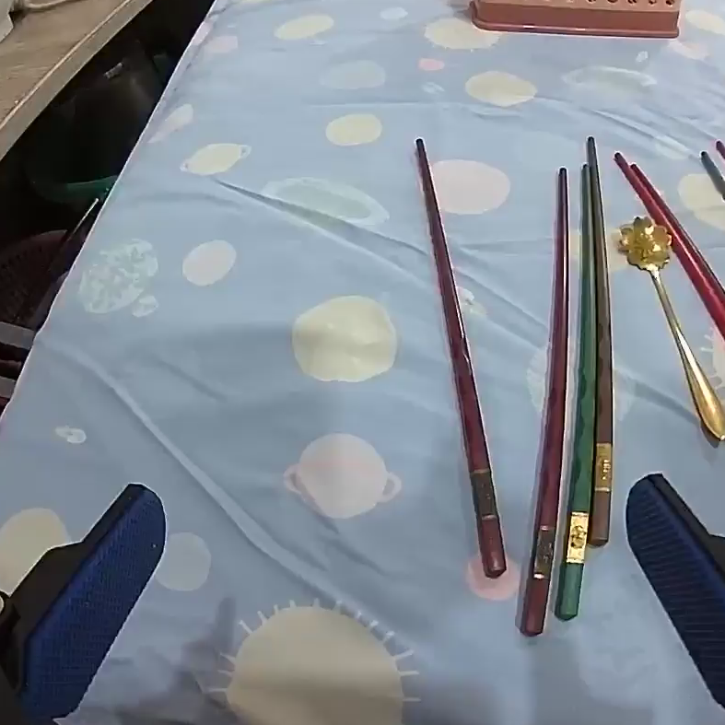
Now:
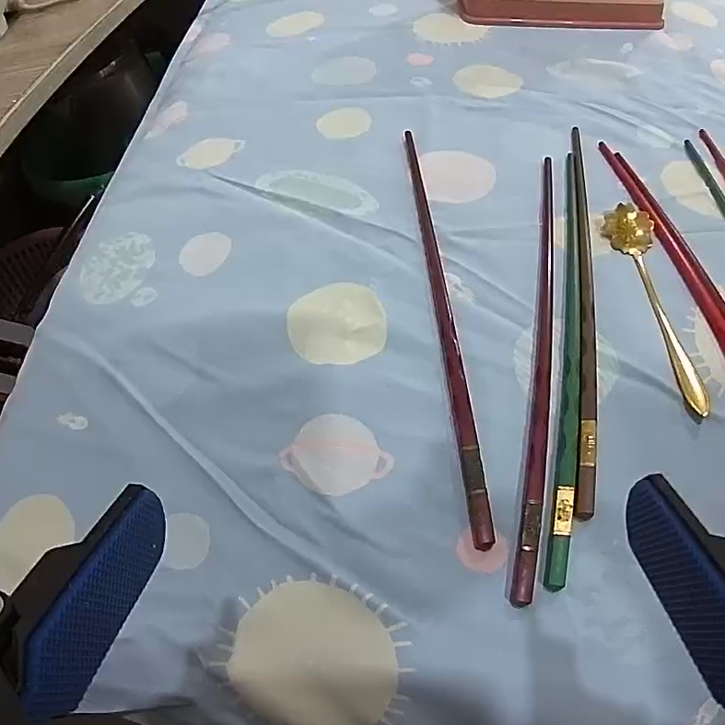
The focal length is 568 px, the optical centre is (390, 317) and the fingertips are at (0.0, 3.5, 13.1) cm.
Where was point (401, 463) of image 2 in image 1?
[409, 485]
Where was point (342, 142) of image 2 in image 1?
[351, 149]
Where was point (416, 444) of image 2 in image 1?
[425, 466]
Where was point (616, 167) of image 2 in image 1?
[633, 179]
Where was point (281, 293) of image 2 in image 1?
[286, 305]
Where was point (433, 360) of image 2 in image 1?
[444, 379]
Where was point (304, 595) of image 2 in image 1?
[307, 621]
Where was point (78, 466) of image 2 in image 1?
[75, 479]
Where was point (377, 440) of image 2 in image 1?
[384, 462]
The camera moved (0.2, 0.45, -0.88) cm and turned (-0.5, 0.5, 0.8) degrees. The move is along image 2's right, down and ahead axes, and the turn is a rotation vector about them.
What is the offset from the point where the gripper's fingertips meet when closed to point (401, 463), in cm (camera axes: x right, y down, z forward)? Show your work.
In image 1: (409, 485)
Lens distortion: too large to triangulate
Depth ~ 21.6 cm
Right of the camera = (x - centre x) * depth / focal length = (401 - 390) * 21.6 / 568 = 0.4 cm
Down from the camera = (y - centre y) * depth / focal length = (463 - 317) * 21.6 / 568 = 5.6 cm
Offset = (right, down, depth) - fingertips = (0.4, 5.6, 21.6) - (0.0, 3.5, 13.1) = (0.4, 2.1, 8.5) cm
Between the fingers? no
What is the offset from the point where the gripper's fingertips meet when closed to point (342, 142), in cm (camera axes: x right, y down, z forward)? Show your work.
In image 1: (351, 149)
Lens distortion: small
Corrected for the turn = (351, 149) rotated by (0.5, -0.5, -0.8) degrees = (344, 144)
Parallax in x = 344 - 342 = 2 px, too small to triangulate
Depth ~ 33.5 cm
Right of the camera ~ -2.9 cm
Down from the camera ~ -10.7 cm
Offset = (right, down, depth) - fingertips = (-2.9, -10.7, 33.5) - (0.0, 3.5, 13.1) = (-2.9, -14.2, 20.4) cm
Between the fingers? no
